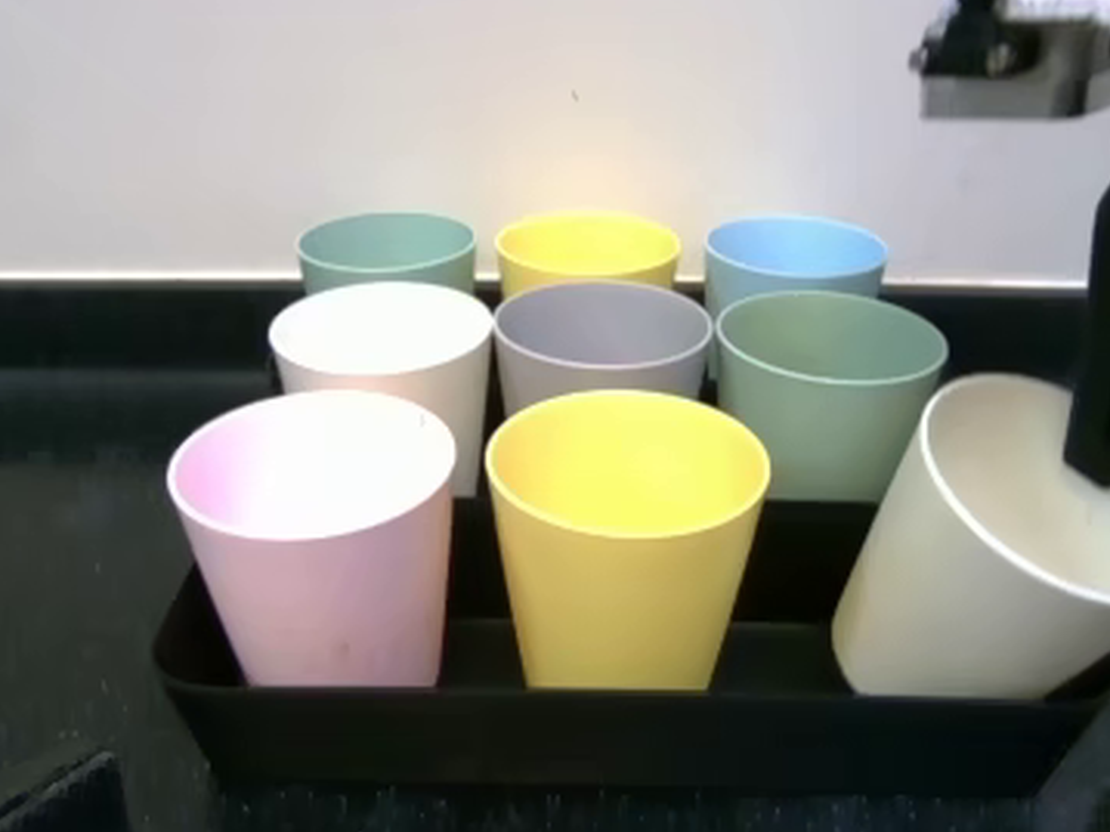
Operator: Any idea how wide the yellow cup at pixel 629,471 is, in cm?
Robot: about 6.3cm
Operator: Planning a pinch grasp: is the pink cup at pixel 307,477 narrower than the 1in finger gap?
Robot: no
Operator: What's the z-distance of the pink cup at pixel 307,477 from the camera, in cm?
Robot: about 28.7cm
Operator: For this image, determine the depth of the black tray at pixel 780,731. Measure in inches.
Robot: about 10.3in
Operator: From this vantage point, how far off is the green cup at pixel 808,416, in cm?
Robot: about 31.6cm
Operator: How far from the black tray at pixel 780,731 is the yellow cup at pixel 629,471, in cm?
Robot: about 8.5cm
